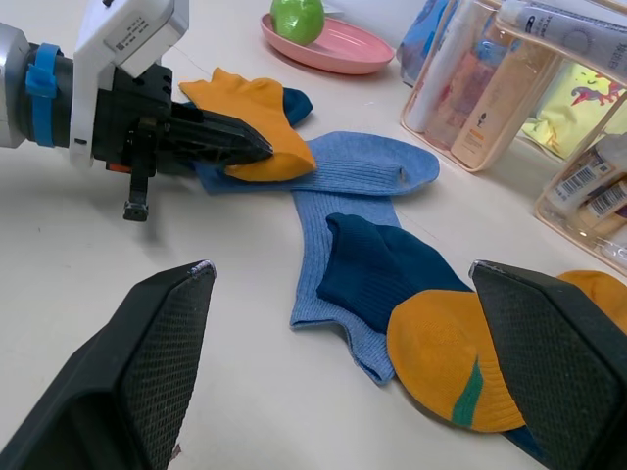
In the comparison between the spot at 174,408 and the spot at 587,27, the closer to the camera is the spot at 174,408.
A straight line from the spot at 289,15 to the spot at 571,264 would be 16.7 inches long.
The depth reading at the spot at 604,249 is 12.9 inches.
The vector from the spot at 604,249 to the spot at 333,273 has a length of 10.3 inches.
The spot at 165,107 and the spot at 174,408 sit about 6.8 inches from each other.
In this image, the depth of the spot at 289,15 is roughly 18.9 inches.
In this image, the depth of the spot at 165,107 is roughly 8.0 inches.
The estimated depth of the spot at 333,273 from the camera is 9.0 inches.
